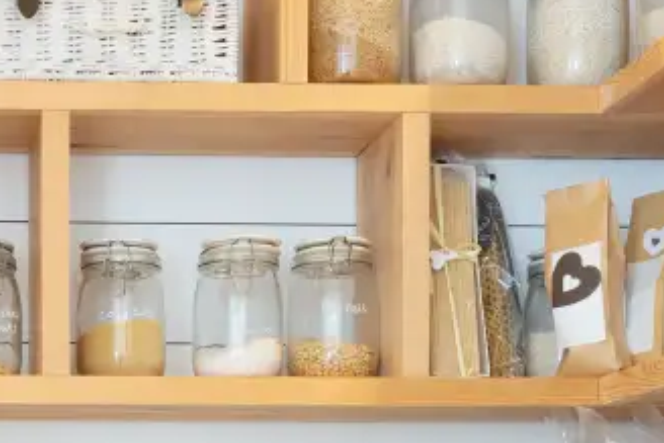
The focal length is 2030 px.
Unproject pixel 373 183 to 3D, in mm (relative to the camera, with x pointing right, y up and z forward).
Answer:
(54, 50, 2675)

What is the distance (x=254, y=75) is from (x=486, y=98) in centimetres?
34

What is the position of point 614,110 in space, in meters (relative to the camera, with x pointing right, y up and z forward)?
(0.34, 0.13, 2.49)

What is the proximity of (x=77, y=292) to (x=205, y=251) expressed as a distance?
18 cm

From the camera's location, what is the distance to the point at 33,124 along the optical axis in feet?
8.22

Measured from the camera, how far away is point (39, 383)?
2.39 m

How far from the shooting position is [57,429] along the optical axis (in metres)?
2.66

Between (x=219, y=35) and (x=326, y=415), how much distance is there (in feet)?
1.69

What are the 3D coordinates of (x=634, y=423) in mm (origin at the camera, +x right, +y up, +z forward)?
(373, -251, 2558)

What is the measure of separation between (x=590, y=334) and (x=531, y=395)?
117 millimetres

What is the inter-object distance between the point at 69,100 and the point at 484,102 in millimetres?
510

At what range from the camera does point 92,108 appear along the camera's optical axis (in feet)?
8.06

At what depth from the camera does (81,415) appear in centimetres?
262

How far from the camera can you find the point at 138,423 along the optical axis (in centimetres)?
268

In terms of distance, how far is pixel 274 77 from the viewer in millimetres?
2567

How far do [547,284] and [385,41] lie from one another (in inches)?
14.3

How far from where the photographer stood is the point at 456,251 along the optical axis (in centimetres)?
255

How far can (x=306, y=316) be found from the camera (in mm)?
2541
